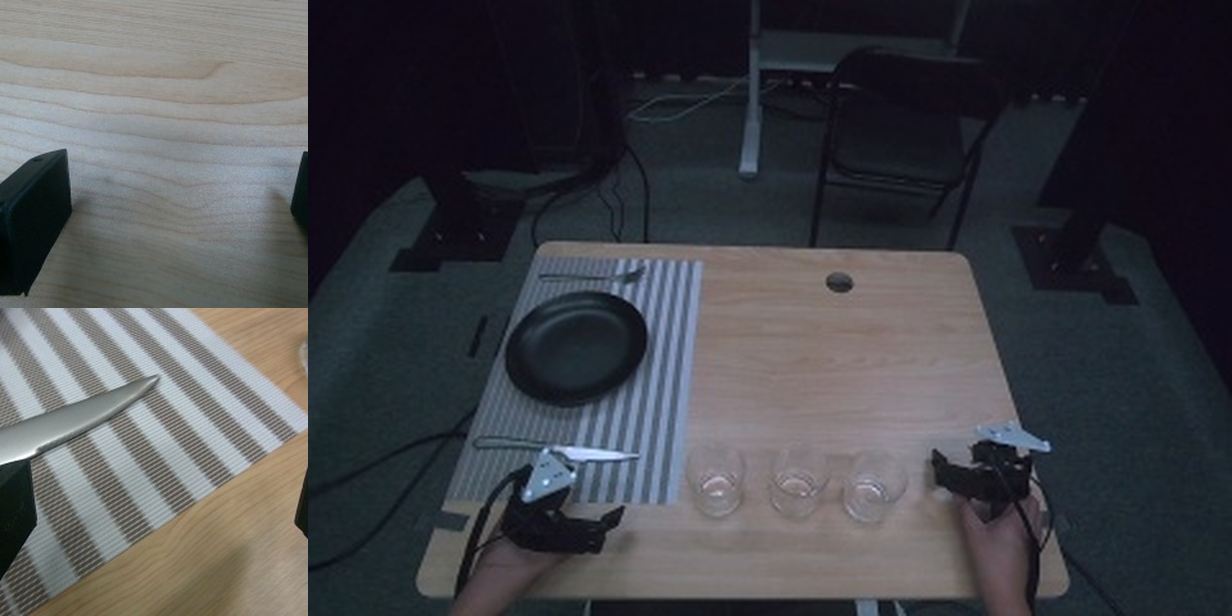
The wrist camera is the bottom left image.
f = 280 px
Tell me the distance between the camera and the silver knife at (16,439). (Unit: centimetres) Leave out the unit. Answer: 12.1
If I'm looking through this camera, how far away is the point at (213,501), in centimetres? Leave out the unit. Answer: 12.3
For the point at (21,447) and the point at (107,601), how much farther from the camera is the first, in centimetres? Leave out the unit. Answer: 2.1
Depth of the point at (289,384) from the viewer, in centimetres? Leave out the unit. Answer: 16.2
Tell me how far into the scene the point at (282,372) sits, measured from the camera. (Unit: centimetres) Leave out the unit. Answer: 16.6
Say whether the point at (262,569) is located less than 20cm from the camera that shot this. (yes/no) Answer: yes
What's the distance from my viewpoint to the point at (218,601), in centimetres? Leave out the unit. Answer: 10.4
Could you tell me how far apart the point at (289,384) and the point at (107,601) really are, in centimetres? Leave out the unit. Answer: 14.7
